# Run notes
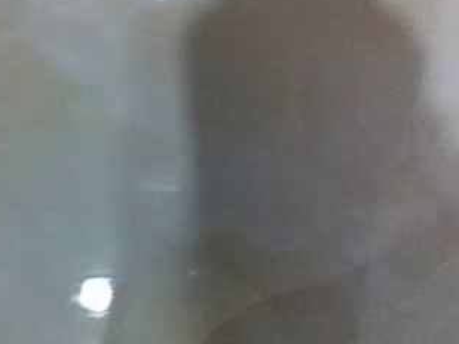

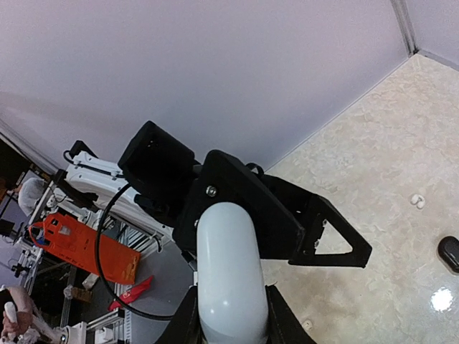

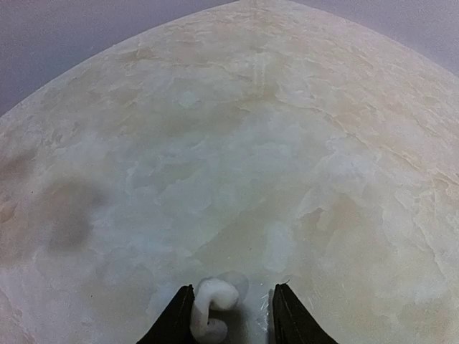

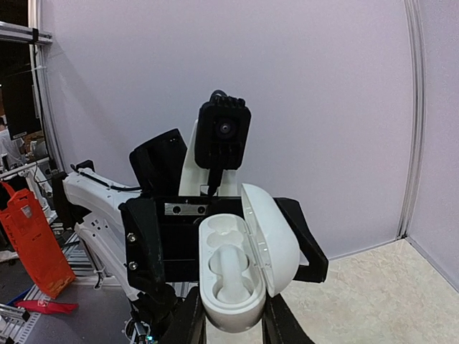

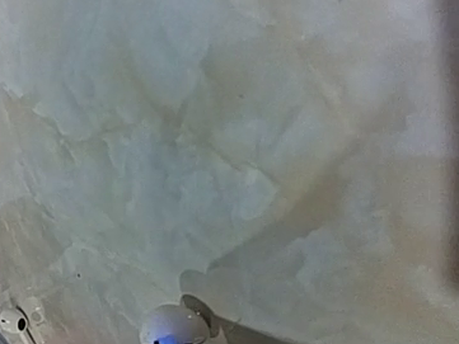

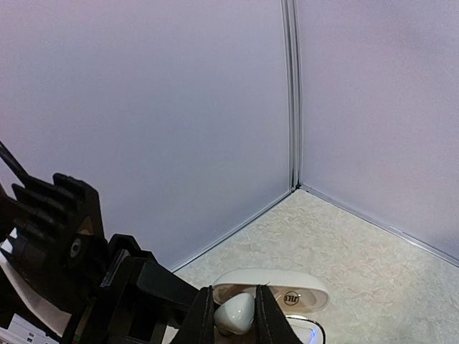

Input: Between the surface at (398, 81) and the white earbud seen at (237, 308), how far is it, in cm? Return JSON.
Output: {"answer_cm": 58.2}
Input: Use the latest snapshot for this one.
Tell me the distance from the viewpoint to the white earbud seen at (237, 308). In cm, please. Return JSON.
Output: {"answer_cm": 8.4}
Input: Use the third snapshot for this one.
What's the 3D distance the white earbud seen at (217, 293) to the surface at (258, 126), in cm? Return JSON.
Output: {"answer_cm": 10.7}
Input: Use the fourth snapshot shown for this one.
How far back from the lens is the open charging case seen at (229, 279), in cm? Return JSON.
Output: {"answer_cm": 8.0}
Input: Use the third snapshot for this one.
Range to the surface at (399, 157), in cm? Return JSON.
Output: {"answer_cm": 13.7}
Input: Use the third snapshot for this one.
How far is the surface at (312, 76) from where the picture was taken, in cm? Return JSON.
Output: {"answer_cm": 19.4}
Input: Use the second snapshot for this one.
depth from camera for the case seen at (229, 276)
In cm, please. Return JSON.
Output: {"answer_cm": 7.3}
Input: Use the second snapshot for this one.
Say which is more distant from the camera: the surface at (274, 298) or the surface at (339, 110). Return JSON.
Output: {"answer": "surface at (339, 110)"}
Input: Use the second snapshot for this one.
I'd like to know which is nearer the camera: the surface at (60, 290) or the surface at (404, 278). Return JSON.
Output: {"answer": "surface at (404, 278)"}
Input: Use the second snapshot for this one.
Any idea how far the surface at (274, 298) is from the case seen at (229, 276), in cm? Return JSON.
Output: {"answer_cm": 2.2}
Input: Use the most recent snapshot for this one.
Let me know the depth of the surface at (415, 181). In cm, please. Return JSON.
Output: {"answer_cm": 49.4}
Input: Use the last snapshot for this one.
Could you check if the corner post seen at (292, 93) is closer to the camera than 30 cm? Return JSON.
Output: {"answer": false}
